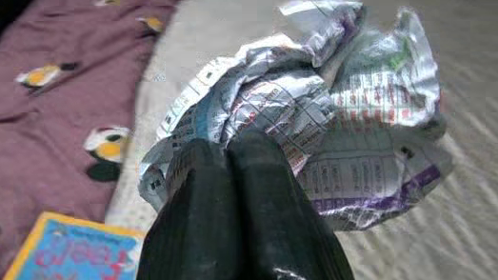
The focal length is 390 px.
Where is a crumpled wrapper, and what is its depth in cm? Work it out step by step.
Position in the image: (324, 114)
Edges: (178, 97), (444, 125)
Apparent size = √((444 - 178)² + (125 - 97)²) = 267 px
Real size ≈ 8.3 cm
Depth = focal length × real size / apparent size = 390 × 8.3 / 267 = 12.1 cm
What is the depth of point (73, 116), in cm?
71.1
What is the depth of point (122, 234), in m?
0.502
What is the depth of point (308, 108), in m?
0.120
